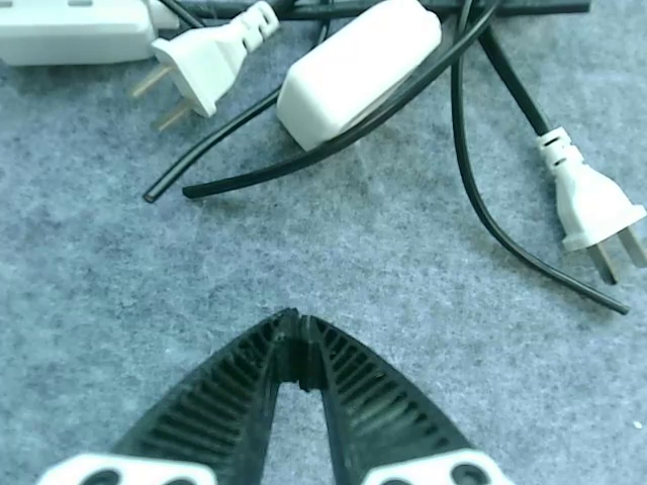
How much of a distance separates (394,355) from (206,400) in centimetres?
7.0

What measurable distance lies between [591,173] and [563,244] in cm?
2.5

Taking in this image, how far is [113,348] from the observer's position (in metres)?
0.139

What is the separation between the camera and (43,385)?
5.33 inches

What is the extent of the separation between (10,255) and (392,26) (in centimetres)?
13.4

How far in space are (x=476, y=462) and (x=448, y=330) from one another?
2.87 inches

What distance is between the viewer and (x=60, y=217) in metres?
0.144

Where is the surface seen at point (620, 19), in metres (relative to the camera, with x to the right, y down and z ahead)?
(0.108, -0.087, 0.176)

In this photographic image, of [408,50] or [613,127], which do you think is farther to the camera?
[613,127]

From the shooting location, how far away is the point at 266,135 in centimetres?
15.5

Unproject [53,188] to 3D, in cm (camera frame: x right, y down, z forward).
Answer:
(-9.1, -1.7, 14.5)

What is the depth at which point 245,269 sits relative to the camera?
14.6cm

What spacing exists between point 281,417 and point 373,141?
0.311 feet

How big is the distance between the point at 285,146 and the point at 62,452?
0.378 feet

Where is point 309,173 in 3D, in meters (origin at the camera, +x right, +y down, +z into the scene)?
(-0.011, -0.024, 0.153)

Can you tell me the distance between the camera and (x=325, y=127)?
124 millimetres

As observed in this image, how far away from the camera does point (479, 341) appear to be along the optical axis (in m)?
0.149

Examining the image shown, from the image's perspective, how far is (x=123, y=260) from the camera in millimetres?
143

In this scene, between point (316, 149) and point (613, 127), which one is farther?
point (613, 127)

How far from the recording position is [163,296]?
14.2 cm
